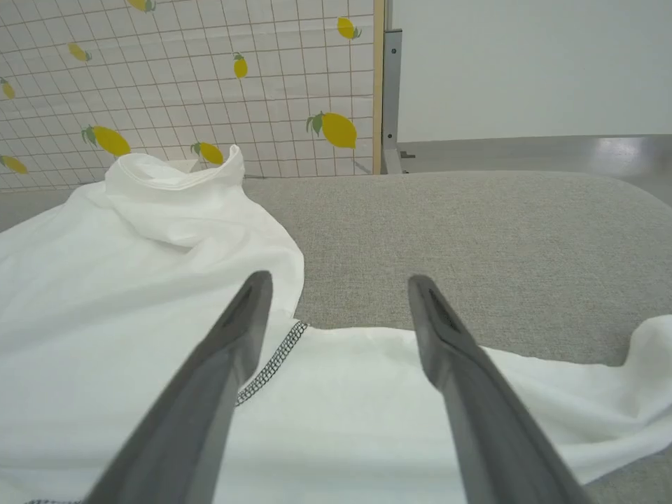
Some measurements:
**Question:** Camera distance of the spot at pixel (56, 437)? Report lengths in metres. No need to be exact.
**Answer:** It's about 0.18m away.

**Question:** Which object has the greater depth, the spot at pixel (577, 446) or the spot at pixel (367, 262)?
**Answer:** The more distant is the spot at pixel (367, 262).

**Question:** Determine whether the spot at pixel (441, 253) is located at a distance greater than 0.5m from the camera. Reply YES or NO.
**Answer:** NO.

